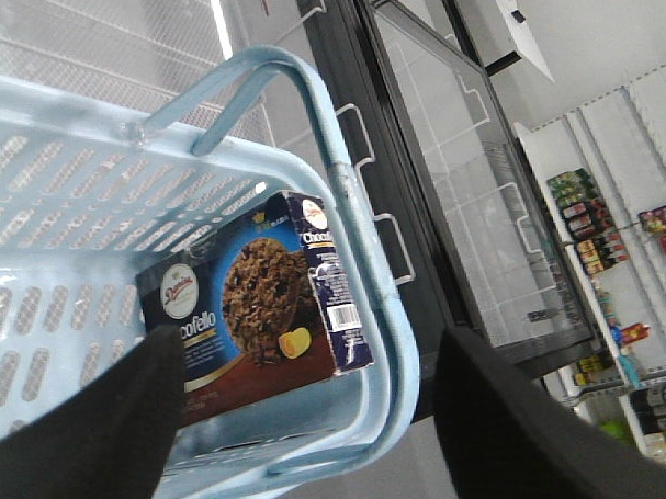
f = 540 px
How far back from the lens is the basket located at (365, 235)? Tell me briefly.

7.8 inches.

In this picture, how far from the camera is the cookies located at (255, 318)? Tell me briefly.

It's about 13.4 inches away.

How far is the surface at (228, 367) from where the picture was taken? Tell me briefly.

Around 13.7 inches.

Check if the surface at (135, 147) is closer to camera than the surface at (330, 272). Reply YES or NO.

YES

